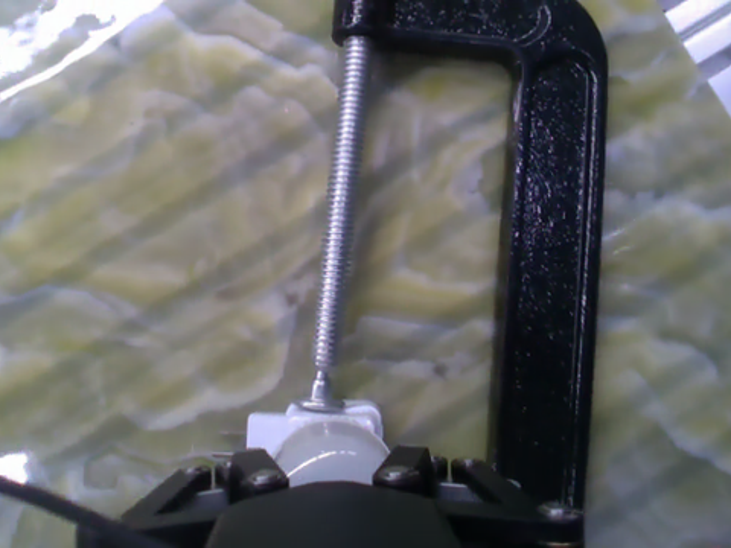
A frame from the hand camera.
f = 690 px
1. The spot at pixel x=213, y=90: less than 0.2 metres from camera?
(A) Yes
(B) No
(B) No
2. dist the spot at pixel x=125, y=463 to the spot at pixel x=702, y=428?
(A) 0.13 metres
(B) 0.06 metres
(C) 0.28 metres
(C) 0.28 metres
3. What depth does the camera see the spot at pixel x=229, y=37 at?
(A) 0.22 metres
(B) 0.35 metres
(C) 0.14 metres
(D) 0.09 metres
(B) 0.35 metres
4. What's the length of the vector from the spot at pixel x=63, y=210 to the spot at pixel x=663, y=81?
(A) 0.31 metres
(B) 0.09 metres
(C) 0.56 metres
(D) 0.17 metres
(A) 0.31 metres
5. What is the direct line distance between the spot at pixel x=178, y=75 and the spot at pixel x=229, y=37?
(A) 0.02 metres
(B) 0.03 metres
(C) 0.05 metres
(B) 0.03 metres
